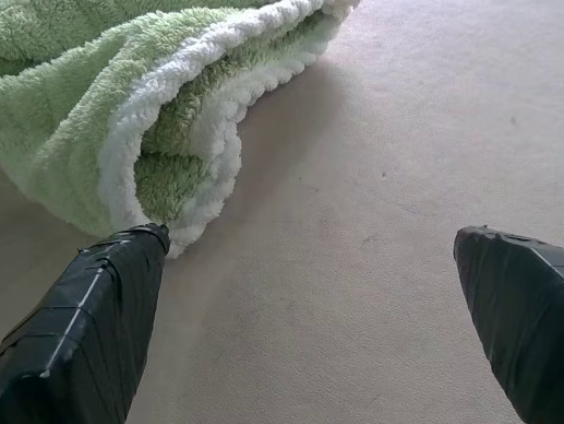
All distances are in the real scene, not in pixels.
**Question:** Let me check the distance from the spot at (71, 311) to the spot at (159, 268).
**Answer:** 3.6 cm

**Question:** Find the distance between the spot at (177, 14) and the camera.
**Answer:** 12.5 cm

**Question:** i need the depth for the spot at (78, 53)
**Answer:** 12.5 cm

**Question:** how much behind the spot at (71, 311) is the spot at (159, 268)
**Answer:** 3.6 cm

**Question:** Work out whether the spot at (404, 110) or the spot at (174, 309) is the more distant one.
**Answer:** the spot at (404, 110)

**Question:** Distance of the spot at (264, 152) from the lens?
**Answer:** 15.4 cm

